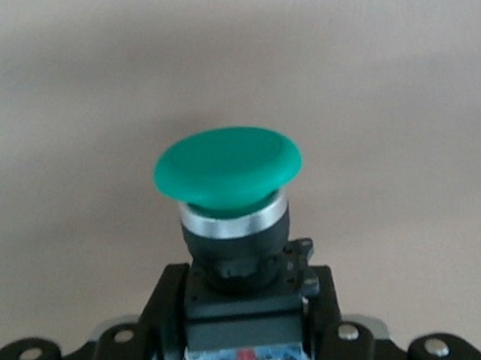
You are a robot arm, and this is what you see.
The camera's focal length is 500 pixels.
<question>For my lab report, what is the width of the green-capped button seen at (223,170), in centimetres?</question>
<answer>roughly 3.7 centimetres</answer>
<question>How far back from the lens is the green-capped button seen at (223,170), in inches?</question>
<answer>Estimated at 5.0 inches.</answer>
